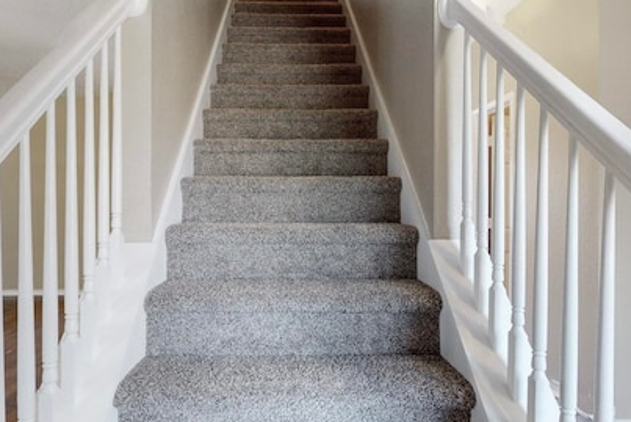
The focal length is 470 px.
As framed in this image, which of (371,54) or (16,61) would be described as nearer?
(371,54)

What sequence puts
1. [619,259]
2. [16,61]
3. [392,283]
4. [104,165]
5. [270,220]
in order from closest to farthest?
[104,165], [392,283], [270,220], [619,259], [16,61]

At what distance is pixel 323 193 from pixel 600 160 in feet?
3.33

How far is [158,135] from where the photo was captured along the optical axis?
1.44m

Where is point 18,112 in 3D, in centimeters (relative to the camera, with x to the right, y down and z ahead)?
(-53, -18, 80)

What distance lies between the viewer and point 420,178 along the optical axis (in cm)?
160

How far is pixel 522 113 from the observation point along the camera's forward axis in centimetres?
113

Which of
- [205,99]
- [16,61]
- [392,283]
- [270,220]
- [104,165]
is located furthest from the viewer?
[16,61]

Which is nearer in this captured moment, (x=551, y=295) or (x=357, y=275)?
(x=357, y=275)

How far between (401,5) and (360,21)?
103cm

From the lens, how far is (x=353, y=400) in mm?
1120

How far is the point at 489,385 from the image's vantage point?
112 centimetres

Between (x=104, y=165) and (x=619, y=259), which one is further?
(x=619, y=259)

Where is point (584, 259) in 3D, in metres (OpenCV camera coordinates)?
(1.44, 0.26, 2.61)

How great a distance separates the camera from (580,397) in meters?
2.61

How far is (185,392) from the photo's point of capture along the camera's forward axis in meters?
1.10

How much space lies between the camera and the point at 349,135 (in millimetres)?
2178

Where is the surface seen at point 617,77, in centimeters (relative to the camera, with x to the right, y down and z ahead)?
(160, -71, 257)

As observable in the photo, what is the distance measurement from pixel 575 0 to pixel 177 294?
2.77 metres

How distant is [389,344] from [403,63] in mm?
1029

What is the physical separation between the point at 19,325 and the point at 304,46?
7.78 feet

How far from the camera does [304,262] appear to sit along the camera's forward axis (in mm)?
1556

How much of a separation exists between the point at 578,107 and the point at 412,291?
670mm
